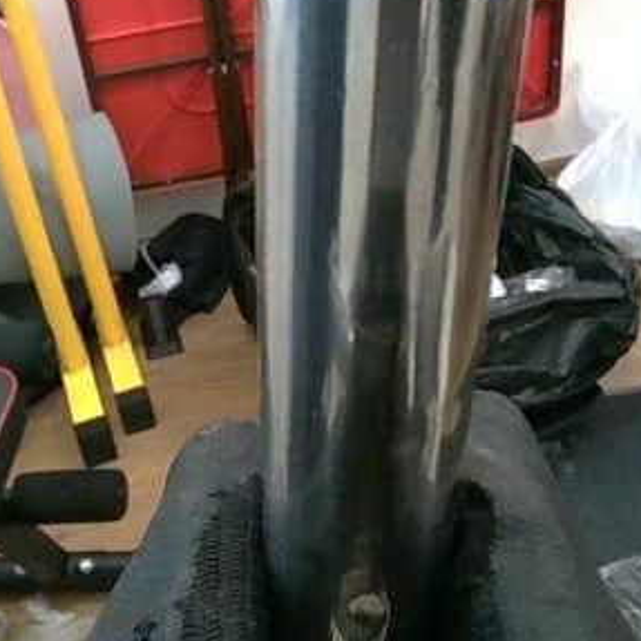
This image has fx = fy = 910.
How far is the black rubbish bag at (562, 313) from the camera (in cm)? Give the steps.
Real size ≈ 30.9 cm
Edges: (544, 430), (579, 212)
Size in the image = √((579 - 544)² + (430 - 212)²) = 221 px
Distance from the camera = focal length × real size / size in the image = 910 × 30.9 / 221 = 127.2 cm
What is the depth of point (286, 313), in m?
0.065
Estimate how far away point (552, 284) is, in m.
1.198
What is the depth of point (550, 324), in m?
1.160
